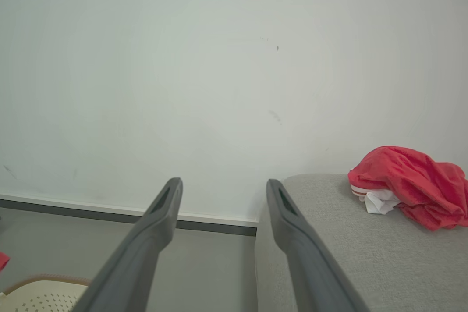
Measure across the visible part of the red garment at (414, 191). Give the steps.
Physical span ~ 8.9 cm
Endpoints: (403, 212), (433, 160)
Span in pixels = sqrt((433 - 403)**2 + (212 - 160)**2) = 60 px
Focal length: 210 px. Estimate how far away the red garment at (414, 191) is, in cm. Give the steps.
Depth = focal length * physical span / span in pixels = 210 * 8.9 / 60 = 31.1 cm
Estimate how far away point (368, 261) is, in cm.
26.2
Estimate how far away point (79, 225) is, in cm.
75.9
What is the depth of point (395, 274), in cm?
24.1
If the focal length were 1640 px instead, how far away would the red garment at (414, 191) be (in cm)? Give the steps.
Depth = focal length * physical span / span in pixels = 1640 * 8.9 / 60 = 243.3 cm
